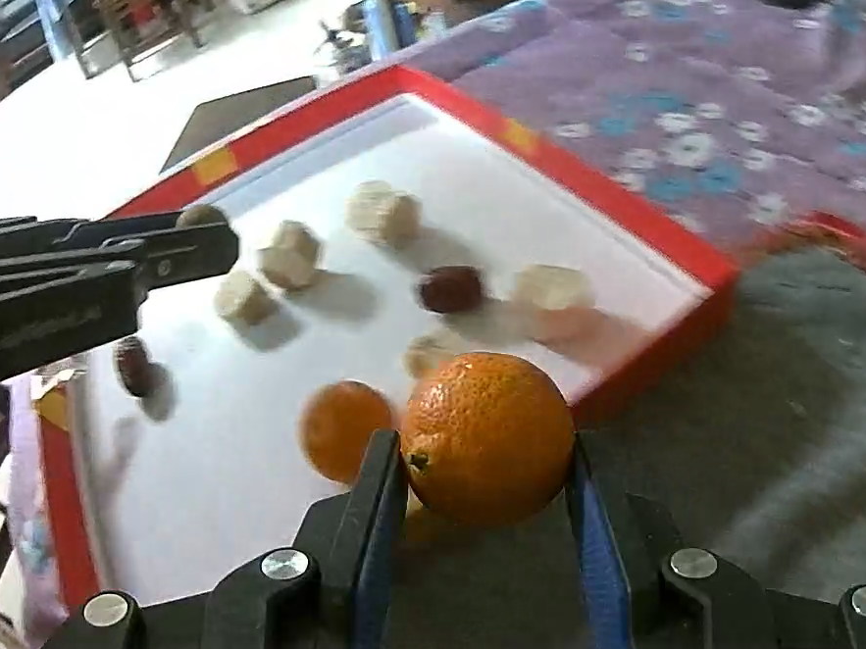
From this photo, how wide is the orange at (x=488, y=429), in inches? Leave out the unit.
1.2

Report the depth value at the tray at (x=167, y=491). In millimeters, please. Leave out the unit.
206

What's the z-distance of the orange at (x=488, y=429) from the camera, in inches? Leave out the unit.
4.1

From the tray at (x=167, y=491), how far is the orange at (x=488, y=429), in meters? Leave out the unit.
0.168

